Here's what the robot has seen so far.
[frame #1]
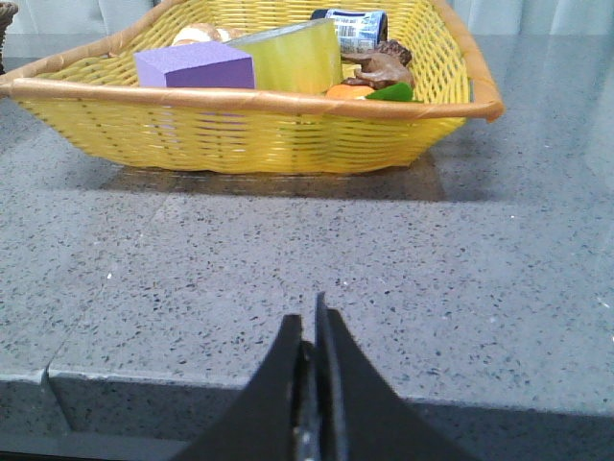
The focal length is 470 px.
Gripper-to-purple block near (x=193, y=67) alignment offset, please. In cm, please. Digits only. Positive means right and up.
[-7.3, 5.6]
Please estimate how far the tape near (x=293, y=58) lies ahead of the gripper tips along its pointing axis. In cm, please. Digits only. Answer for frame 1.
28.7
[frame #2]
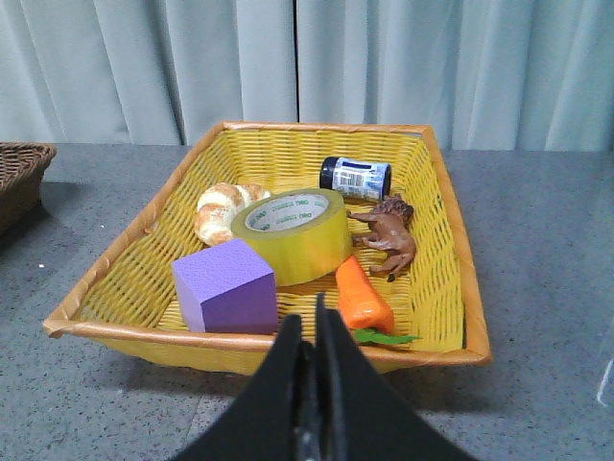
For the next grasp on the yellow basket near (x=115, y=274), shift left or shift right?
left
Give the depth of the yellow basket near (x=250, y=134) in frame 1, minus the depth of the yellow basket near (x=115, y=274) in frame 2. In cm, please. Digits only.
-10.5
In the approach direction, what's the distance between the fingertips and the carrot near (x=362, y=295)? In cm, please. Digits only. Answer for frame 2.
21.7
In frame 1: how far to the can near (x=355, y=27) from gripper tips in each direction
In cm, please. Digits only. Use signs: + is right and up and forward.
[4.7, 8.4, 43.3]
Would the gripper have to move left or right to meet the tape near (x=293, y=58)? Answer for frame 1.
left
